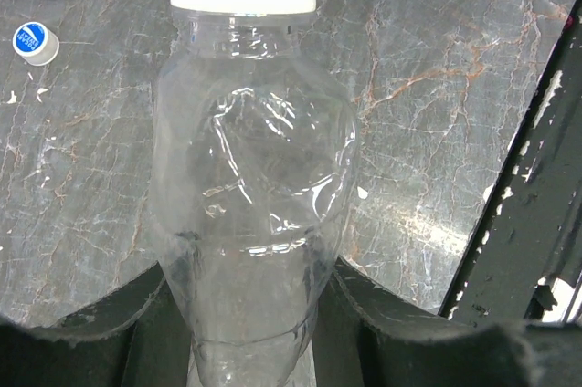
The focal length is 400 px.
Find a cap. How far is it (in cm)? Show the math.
Location: (36, 42)
Edge pixels: (23, 58), (48, 30)
Apparent size = √((48 - 23)² + (58 - 30)²) = 38 px
Actual size ≈ 2.9 cm
Depth = focal length · actual size / apparent size = 400 · 2.9 / 38 = 30.5 cm
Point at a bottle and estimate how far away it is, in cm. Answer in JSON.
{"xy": [257, 141], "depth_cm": 7.7}
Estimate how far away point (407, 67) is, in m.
0.279
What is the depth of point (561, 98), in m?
0.264
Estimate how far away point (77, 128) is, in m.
0.299
